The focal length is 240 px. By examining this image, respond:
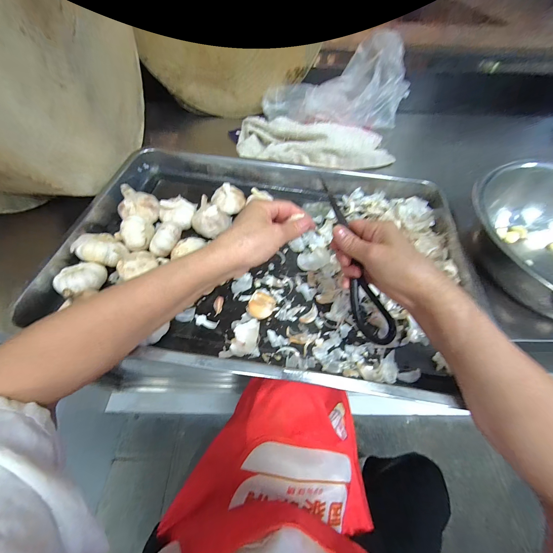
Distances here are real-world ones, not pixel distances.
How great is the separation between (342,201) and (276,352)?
1.025 ft

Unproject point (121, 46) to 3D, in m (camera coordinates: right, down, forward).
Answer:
(-0.289, -0.430, 0.453)

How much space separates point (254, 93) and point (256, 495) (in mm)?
789

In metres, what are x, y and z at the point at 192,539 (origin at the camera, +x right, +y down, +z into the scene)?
(-0.107, 0.336, 0.309)

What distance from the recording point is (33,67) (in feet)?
0.972

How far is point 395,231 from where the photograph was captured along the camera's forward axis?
25.3 centimetres

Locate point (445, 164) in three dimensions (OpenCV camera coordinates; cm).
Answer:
(109.2, -72.4, 157.1)

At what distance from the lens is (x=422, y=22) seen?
58.13 inches

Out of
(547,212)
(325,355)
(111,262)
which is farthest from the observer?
(547,212)

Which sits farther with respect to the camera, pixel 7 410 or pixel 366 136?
pixel 366 136

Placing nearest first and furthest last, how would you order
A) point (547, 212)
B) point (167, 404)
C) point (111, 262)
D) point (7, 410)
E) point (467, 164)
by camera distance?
point (7, 410) < point (111, 262) < point (547, 212) < point (167, 404) < point (467, 164)

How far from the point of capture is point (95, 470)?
31.28 inches

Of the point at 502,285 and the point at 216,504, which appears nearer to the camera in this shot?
the point at 216,504

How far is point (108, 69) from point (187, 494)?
0.705 metres

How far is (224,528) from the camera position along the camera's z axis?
0.310 m

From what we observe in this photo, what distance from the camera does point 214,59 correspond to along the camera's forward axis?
0.540m

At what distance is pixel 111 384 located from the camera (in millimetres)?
849

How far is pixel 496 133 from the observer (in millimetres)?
1126

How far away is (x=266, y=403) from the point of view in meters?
0.379

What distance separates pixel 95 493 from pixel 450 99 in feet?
8.967

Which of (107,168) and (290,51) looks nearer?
(107,168)

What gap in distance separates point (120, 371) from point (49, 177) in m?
0.766

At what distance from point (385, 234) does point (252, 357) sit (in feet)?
0.708
